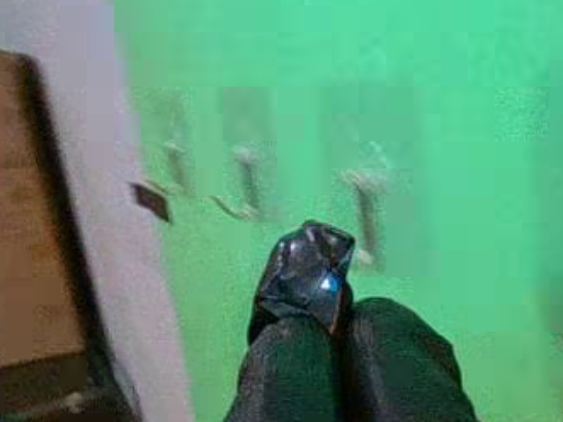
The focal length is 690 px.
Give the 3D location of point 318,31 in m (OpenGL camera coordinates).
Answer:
(0.011, 0.054, -0.212)

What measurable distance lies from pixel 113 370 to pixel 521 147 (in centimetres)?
78.3

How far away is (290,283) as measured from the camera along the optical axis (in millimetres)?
103

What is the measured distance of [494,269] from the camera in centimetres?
16.0

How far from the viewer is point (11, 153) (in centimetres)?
85.6

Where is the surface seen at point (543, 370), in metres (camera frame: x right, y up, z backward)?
(0.059, -0.036, -0.150)

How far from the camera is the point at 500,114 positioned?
14.8 centimetres

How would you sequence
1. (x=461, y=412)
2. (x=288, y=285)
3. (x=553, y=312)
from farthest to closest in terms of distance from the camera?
(x=553, y=312)
(x=288, y=285)
(x=461, y=412)

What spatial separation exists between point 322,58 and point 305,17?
15mm

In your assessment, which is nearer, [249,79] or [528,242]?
[528,242]

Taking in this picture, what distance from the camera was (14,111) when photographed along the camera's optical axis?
0.851 m

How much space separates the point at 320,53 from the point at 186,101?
5.71 inches

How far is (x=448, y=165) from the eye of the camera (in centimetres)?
16.9

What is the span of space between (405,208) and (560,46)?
0.068m

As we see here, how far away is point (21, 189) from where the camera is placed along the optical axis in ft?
2.828

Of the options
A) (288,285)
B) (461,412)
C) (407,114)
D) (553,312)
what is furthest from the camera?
(407,114)

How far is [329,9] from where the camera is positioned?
20.5 centimetres

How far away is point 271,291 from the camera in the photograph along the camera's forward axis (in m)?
0.104

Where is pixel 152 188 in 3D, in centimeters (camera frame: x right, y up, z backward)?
(-8.9, 1.5, -46.8)

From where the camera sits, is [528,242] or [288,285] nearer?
[288,285]

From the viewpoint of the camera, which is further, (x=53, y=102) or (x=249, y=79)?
(x=53, y=102)
